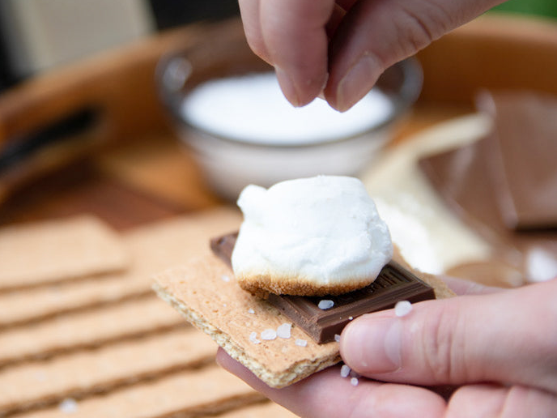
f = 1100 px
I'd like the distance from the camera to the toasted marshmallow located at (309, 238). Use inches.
10.9 inches
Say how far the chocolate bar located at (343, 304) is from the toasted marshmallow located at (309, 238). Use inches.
0.7 inches
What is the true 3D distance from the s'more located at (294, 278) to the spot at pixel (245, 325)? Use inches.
0.7 inches
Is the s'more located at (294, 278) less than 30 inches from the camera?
yes
